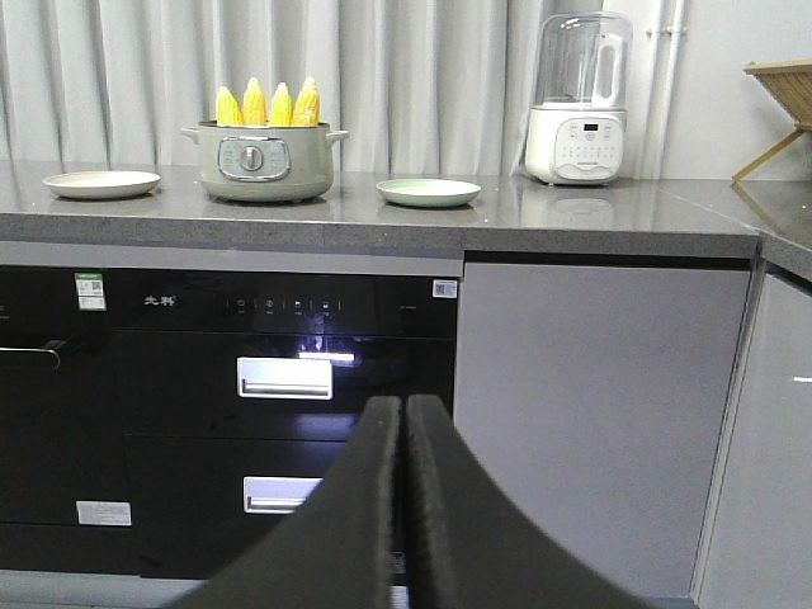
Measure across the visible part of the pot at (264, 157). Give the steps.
Physical size ≈ 12.3 cm
Edges: (263, 201), (265, 127)
Size in the image = √((265 - 263)² + (201 - 127)²) = 74 px
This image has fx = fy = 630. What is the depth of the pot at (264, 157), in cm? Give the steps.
Distance from the camera = focal length · physical size / size in the image = 630 · 12.3 / 74 = 104.7 cm
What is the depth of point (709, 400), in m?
1.123
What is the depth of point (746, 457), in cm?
107.5
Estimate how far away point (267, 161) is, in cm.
105.1
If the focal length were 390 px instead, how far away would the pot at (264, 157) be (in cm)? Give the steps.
Distance from the camera = focal length · physical size / size in the image = 390 · 12.3 / 74 = 64.8 cm
